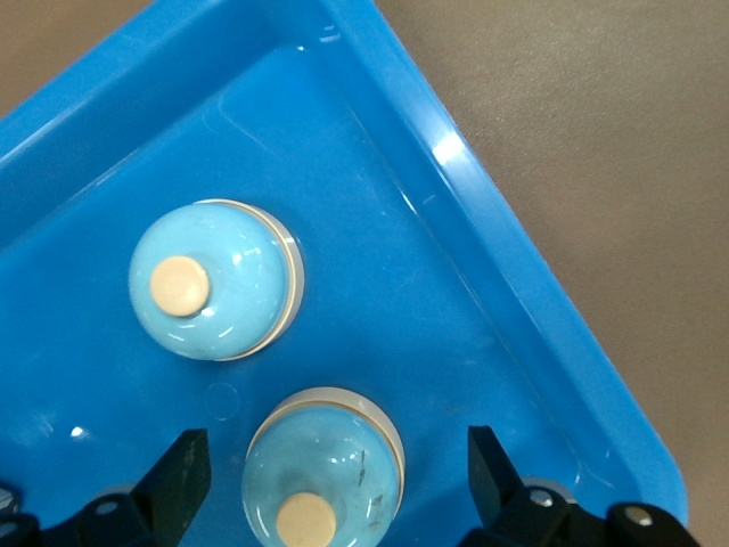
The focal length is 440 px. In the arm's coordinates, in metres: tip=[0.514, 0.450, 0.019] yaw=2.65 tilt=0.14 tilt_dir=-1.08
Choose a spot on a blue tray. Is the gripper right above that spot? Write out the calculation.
Blue tray: at (287, 107)
Going straight down, the gripper lands at: (338, 435)
Error right in the image ≈ -0.023 m
Error up in the image ≈ 0.128 m
Image right, in the arm's axes = (cos(yaw), sin(yaw)) = (cos(2.65), sin(2.65)) = (-0.882, 0.472)
Image up, in the arm's axes = (-sin(yaw), cos(yaw)) = (-0.472, -0.882)
Move = error right · image right + error up · image up = -0.023 · (-0.882, 0.472) + 0.128 · (-0.472, -0.882) = (-0.040, -0.124) m
Target = tip + move = (0.514, 0.450) + (-0.040, -0.124) = (0.474, 0.326) m
Distance to move = √((-0.040)² + (-0.124)²) = 0.130 m
Lined up (within 0.02 m)? 0.130 ≥ 0.02, so no
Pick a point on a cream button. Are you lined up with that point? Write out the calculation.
Cream button: at (178, 282)
Going straight down, the gripper lands at: (338, 435)
Error right in the image ≈ -0.049 m
Error up in the image ≈ 0.059 m
Image right, in the arm's axes = (cos(yaw), sin(yaw)) = (cos(2.65), sin(2.65)) = (-0.882, 0.472)
Image up, in the arm's axes = (-sin(yaw), cos(yaw)) = (-0.472, -0.882)
Move = error right · image right + error up · image up = -0.049 · (-0.882, 0.472) + 0.059 · (-0.472, -0.882) = (0.015, -0.075) m
Target = tip + move = (0.514, 0.450) + (0.015, -0.075) = (0.529, 0.375) m
Distance to move = √(0.015² + (-0.075)²) = 0.076 m
Lined up (within 0.02 m)? 0.076 ≥ 0.02, so no
